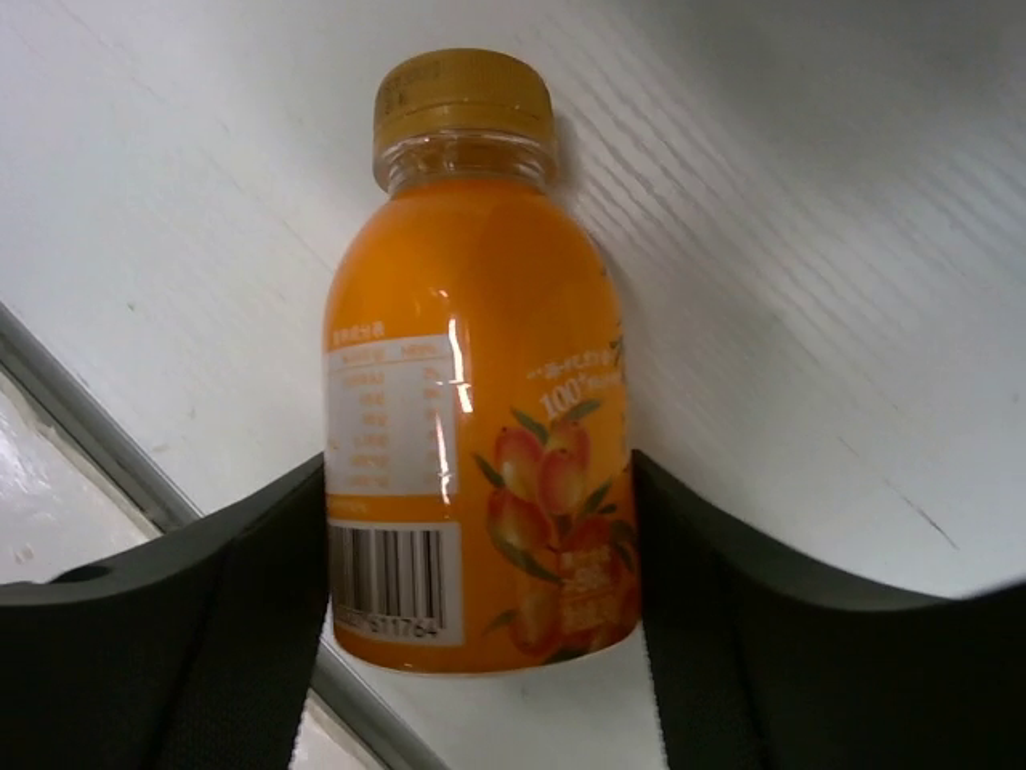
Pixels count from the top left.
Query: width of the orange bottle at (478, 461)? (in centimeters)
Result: about 5.5 centimeters
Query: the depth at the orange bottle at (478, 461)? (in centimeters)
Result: about 10.2 centimeters
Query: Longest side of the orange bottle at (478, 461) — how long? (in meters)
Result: about 0.113 meters
